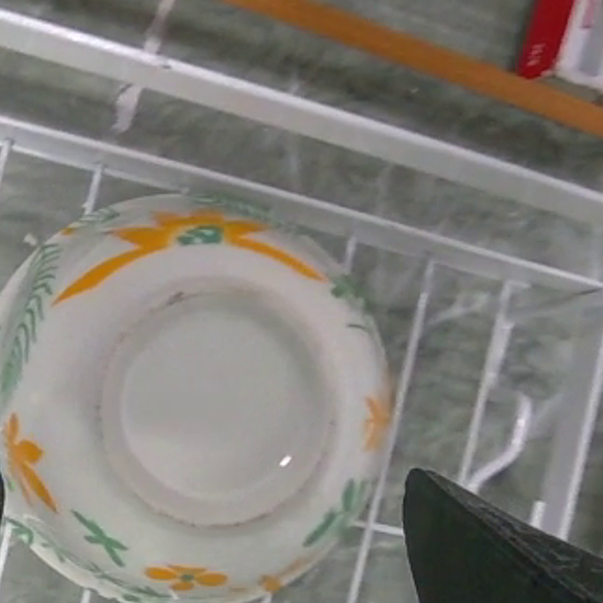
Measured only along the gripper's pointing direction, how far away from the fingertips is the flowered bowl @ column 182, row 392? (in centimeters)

2.2 cm.

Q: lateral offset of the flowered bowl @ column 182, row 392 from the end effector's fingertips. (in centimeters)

Left: 0.7 cm.

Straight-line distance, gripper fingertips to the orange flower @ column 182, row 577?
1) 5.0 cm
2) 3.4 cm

2

